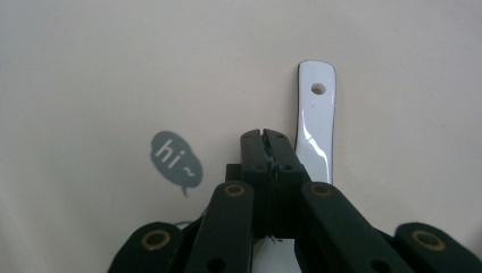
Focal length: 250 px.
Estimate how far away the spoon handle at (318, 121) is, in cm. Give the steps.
Physical span ≈ 1.7 cm
Edge pixels: (297, 120), (334, 122)
Span in the image = √((334 - 297)² + (122 - 120)²) = 37 px
Distance from the camera = focal length · physical span / span in the image = 250 · 1.7 / 37 = 11.5 cm
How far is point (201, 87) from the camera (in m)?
0.13
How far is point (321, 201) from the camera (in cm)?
6.5
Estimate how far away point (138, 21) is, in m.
0.14
